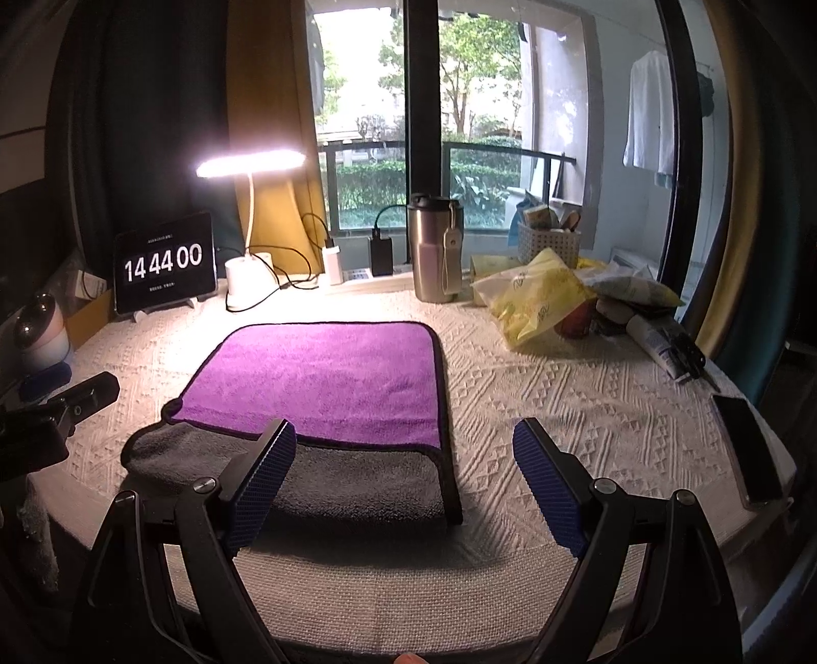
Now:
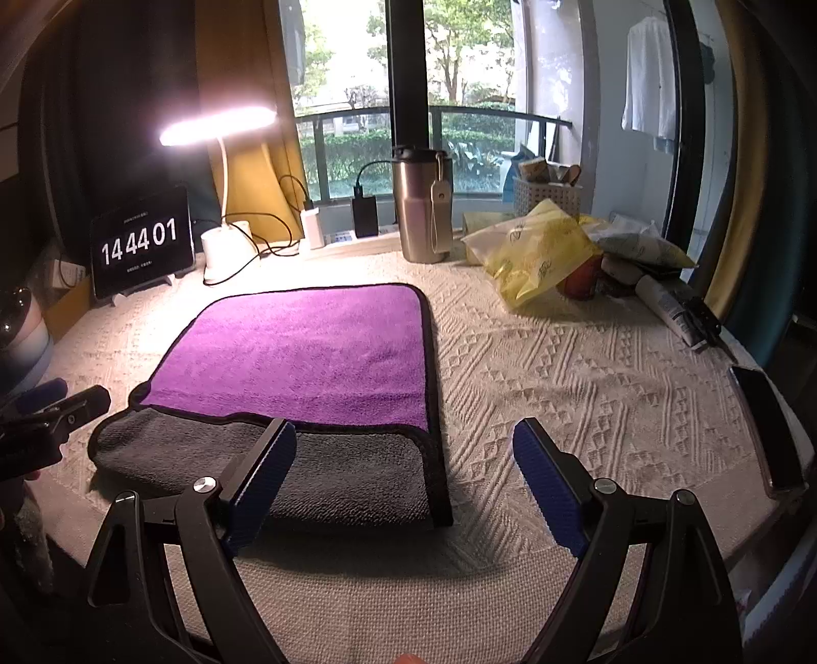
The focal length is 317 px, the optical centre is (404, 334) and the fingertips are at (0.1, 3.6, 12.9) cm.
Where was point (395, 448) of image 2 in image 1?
[414, 463]
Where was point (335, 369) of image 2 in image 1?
[359, 396]
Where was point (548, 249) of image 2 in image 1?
[546, 295]
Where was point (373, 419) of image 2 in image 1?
[393, 439]
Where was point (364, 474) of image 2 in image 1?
[389, 483]
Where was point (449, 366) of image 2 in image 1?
[458, 397]
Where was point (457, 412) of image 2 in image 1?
[465, 436]
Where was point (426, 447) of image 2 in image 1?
[440, 462]
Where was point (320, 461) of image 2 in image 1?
[350, 473]
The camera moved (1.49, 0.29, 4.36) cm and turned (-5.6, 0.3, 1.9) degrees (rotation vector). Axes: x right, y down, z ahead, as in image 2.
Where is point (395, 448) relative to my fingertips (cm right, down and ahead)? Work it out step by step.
In image 1: (414, 463)
Lens distortion: small
Corrected for the turn = (414, 463) rotated by (5.6, -0.3, -1.9) degrees = (416, 428)
Disparity in x = 416 - 395 = 21 px
Pixels from centre = 416 - 404 = 12 px
Depth = (focal length * move right - pixels from centre * move ahead) / disparity = (317 * 1.49 - 12 * 4.36) / 21 = (472.33 - 52.32) / 21 = 420.01 / 21 = 20.0 cm
Right of the camera ~ -0.6 cm
Down from the camera ~ 7.6 cm
From the fingertips = (right, down, depth) - fingertips = (-0.6, 7.6, 20.0) - (0.1, 3.6, 12.9) = (-0.7, 4.0, 7.1) cm
Between the fingers? no
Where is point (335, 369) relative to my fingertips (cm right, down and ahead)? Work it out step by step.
In image 1: (359, 396)
Lens distortion: small
Corrected for the turn = (359, 396) rotated by (5.6, -0.3, -1.9) degrees = (360, 366)
Disparity in x = 360 - 335 = 25 px
Pixels from centre = 360 - 404 = -44 px
Depth = (focal length * move right - pixels from centre * move ahead) / disparity = (317 * 1.49 - (-44) * 4.36) / 25 = (472.33 - (-191.84)) / 25 = 664.17 / 25 = 26.6 cm
Right of the camera = (x - centre x) * depth / focal length = (335 - 404) * 26.6 / 317 = -5.8 cm
Down from the camera = (y - centre y) * depth / focal length = (369 - 334) * 26.6 / 317 = 2.9 cm
From the fingertips = (right, down, depth) - fingertips = (-5.8, 2.9, 26.6) - (0.1, 3.6, 12.9) = (-5.9, -0.7, 13.7) cm
Between the fingers? no
